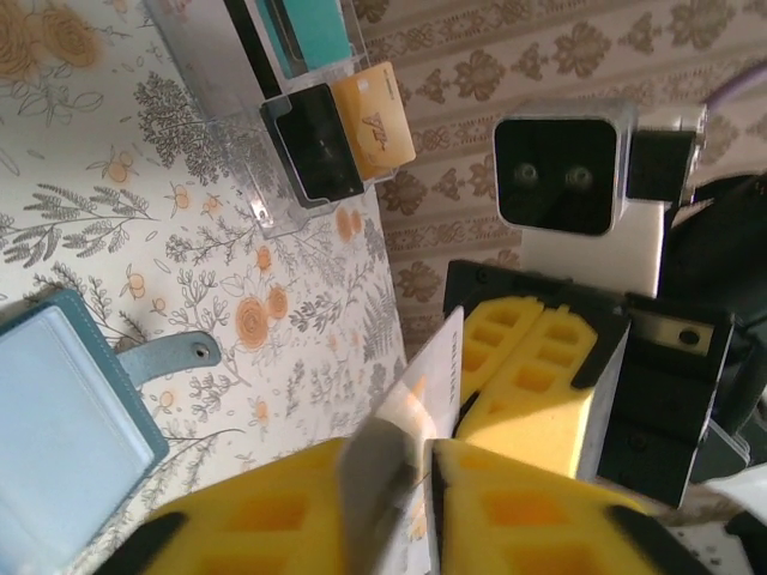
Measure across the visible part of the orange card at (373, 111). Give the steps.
True size ≈ 8.6 cm
Endpoints: (359, 72), (394, 170)
Size in pixels = sqrt((394 - 359)^2 + (170 - 72)^2) = 104 px
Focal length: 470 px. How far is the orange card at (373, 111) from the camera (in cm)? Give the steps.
Distance = focal length * true size / size in pixels = 470 * 8.6 / 104 = 38.9 cm
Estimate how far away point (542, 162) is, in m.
0.156
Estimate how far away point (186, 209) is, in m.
0.300
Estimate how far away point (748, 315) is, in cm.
19.8
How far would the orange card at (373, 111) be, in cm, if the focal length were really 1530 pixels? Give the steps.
Distance = focal length * true size / size in pixels = 1530 * 8.6 / 104 = 126.5 cm
